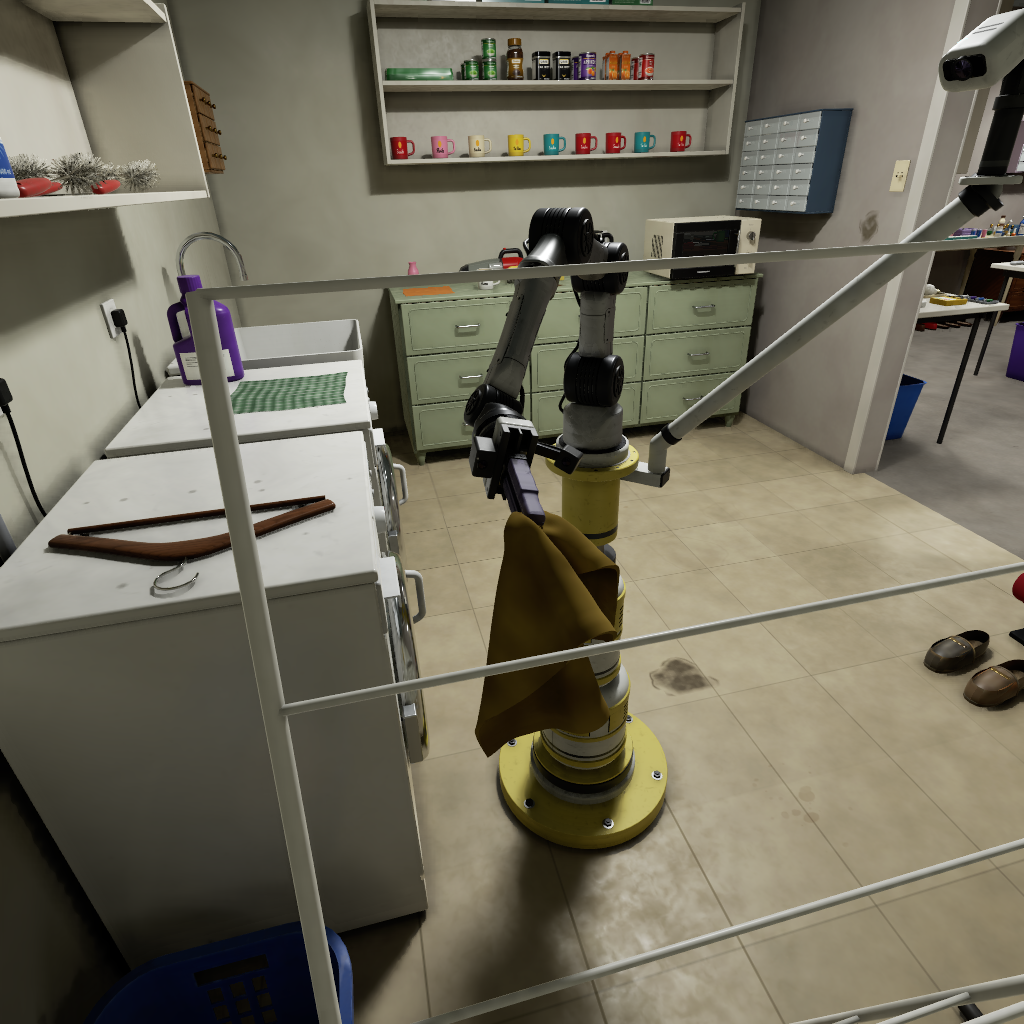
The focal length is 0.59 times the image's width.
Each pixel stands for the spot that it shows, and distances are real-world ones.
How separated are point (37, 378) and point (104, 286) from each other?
51.2cm

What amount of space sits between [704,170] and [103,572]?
375.2 cm

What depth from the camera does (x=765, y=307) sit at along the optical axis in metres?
3.567

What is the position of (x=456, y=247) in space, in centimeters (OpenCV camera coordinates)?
(-30.5, -145.4, 343.3)

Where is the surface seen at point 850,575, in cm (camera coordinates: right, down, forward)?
(125.9, 23.6, 232.2)

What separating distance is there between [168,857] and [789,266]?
360.1 centimetres

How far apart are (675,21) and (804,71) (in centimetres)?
70.6

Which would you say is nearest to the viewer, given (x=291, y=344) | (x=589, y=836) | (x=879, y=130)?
(x=589, y=836)

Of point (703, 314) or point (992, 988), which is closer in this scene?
point (992, 988)

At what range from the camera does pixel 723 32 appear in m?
3.196

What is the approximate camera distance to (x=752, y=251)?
315.2cm

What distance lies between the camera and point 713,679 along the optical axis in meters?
1.868

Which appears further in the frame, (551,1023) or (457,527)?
(457,527)

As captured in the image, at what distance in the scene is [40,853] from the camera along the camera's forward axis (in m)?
0.988

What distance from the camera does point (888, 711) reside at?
1738 mm

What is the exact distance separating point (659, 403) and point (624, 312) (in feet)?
1.844

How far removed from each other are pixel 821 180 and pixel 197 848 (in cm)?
341.2

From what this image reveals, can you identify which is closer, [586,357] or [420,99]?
[586,357]

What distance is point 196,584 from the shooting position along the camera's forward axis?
879 millimetres

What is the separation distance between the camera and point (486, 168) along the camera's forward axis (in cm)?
329.4

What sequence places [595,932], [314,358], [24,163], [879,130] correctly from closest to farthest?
1. [24,163]
2. [595,932]
3. [314,358]
4. [879,130]

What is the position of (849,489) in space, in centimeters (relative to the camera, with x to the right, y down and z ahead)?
(159.0, -10.6, 294.2)

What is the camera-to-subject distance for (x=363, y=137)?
10.170ft
